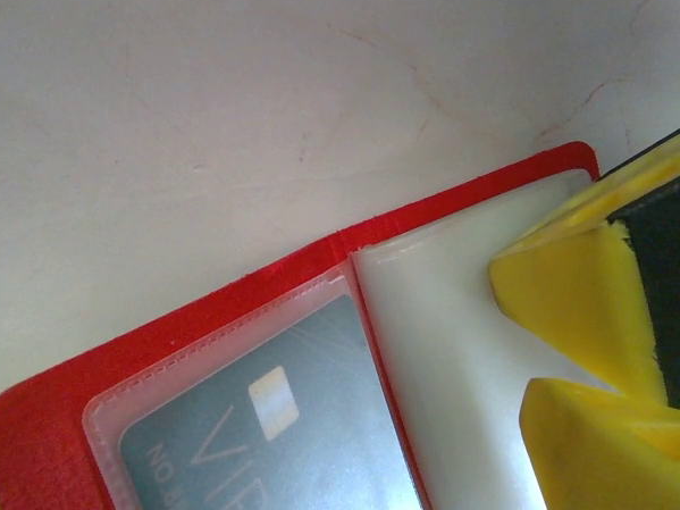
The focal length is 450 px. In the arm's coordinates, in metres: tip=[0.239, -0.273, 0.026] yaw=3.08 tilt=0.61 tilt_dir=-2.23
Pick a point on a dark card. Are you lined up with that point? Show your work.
Dark card: at (237, 441)
Going straight down, the gripper lands at: (324, 402)
Gap right in the image ≈ -0.020 m
Gap up in the image ≈ 0.000 m
Image right, in the arm's axes = (cos(yaw), sin(yaw)) = (cos(3.08), sin(3.08)) = (-0.998, 0.062)
Image up, in the arm's axes = (-sin(yaw), cos(yaw)) = (-0.062, -0.998)
Move = gap right × image right + gap up × image up = -0.020 × (-0.998, 0.062) + 0.000 × (-0.062, -0.998) = (0.020, -0.001) m
Goal = tip + move = (0.239, -0.273) + (0.020, -0.001) = (0.259, -0.274) m
Distance to move = √(0.020² + (-0.001)²) = 0.02002 m
Lined up (within 0.02 m)? 0.02002 ≥ 0.02, so no
